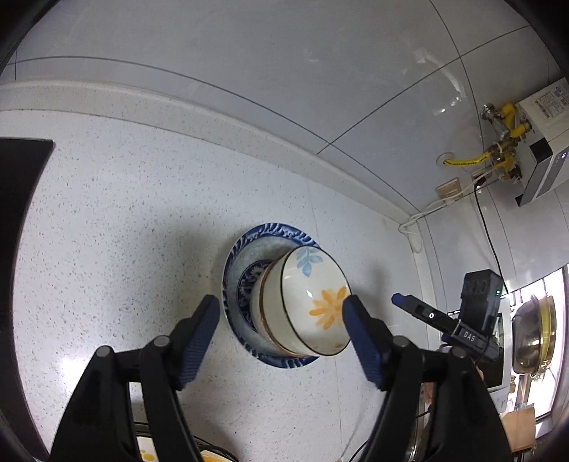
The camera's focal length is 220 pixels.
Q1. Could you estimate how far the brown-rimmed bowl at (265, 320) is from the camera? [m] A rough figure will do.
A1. That's 0.18 m.

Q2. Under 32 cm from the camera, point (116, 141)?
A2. yes

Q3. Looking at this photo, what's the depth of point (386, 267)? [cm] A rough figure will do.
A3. 51 cm or so.

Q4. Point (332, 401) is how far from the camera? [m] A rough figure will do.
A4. 0.27 m from the camera.

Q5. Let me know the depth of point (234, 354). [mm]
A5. Around 219 mm.

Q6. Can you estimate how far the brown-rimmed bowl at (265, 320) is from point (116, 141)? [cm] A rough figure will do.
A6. My estimate is 28 cm.

